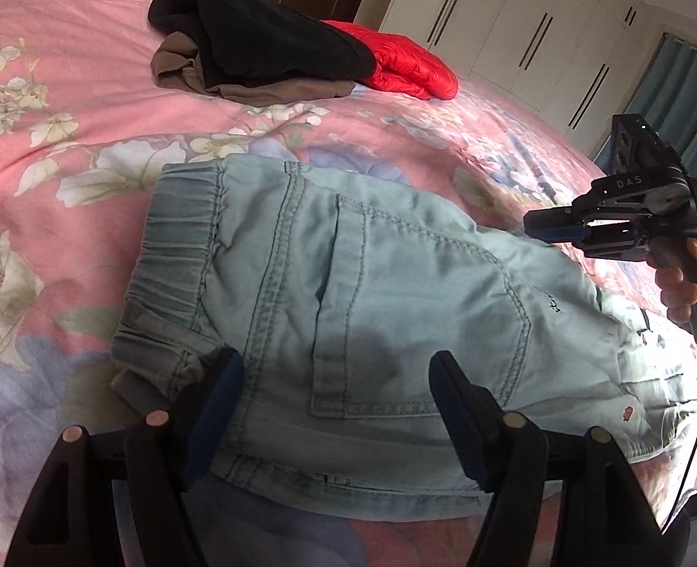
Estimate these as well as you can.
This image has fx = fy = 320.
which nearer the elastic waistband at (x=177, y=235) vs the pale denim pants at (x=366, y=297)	The elastic waistband
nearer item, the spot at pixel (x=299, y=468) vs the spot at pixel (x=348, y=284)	The spot at pixel (x=299, y=468)
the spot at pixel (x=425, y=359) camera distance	14 centimetres
